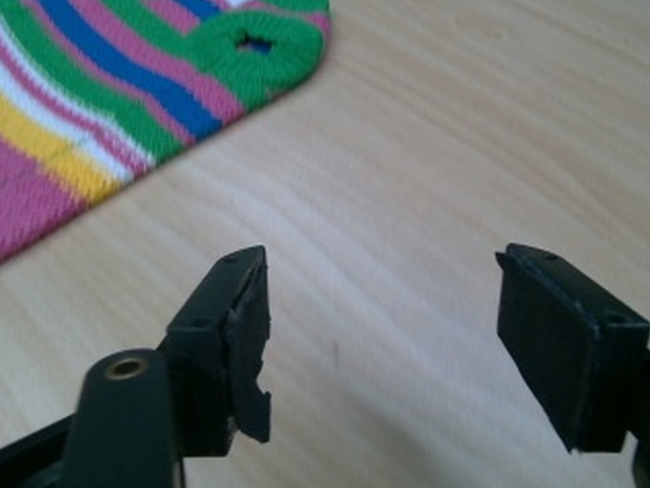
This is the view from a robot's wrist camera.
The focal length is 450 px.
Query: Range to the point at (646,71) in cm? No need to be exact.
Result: 24 cm
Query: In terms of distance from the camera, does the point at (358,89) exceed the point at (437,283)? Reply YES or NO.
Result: YES
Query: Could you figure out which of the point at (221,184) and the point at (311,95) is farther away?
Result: The point at (311,95)
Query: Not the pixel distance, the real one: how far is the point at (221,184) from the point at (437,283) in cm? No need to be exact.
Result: 10 cm
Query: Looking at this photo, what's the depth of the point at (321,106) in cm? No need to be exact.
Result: 22 cm
